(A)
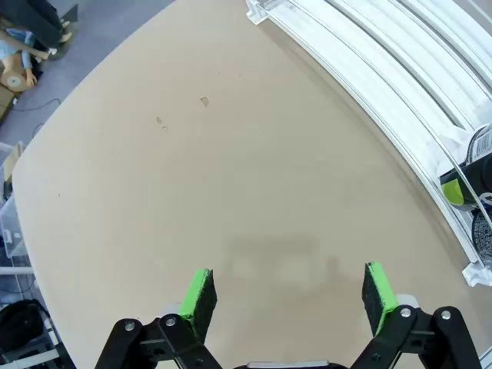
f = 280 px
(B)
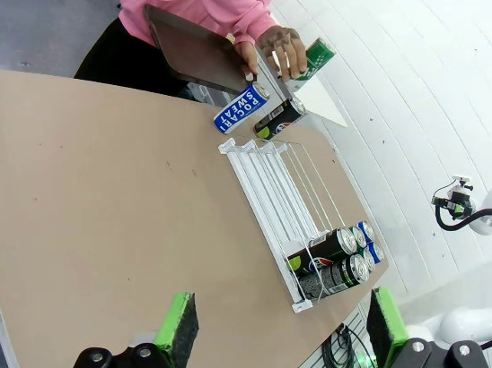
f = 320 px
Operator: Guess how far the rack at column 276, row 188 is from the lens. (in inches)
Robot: 30.2in
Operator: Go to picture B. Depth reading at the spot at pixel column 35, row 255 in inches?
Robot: 12.4in
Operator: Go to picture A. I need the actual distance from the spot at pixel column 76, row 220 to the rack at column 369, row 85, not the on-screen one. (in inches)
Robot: 15.0in
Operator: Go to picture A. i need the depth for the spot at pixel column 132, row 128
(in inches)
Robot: 12.1in
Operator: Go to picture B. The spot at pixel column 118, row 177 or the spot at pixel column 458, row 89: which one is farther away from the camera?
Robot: the spot at pixel column 458, row 89
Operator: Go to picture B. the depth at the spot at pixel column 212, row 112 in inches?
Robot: 29.5in
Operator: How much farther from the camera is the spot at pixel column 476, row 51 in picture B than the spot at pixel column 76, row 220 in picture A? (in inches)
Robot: 49.6in
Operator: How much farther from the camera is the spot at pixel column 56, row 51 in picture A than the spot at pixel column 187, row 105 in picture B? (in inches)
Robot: 41.1in
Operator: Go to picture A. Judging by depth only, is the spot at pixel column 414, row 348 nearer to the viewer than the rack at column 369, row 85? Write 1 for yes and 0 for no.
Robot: 1
